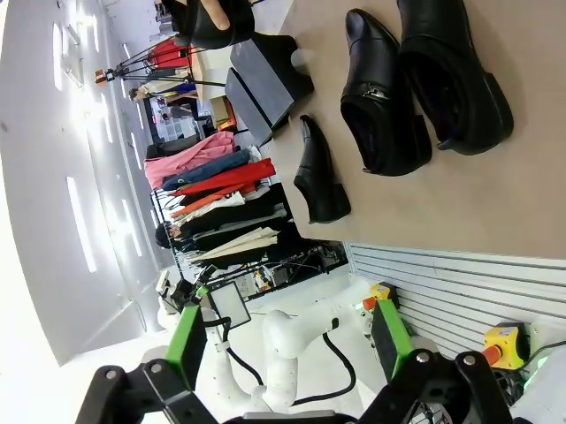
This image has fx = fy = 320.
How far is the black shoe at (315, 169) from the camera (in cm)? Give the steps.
Real size ≈ 9.0 cm
Endpoints: (295, 177), (331, 163)
Apparent size = √((331 − 295)² + (177 − 163)²) = 39 px
Distance = focal length × real size ÷ apparent size = 320 × 9.0 ÷ 39 = 73.8 cm
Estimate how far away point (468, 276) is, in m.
0.607
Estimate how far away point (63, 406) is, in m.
1.529
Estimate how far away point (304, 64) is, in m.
0.708
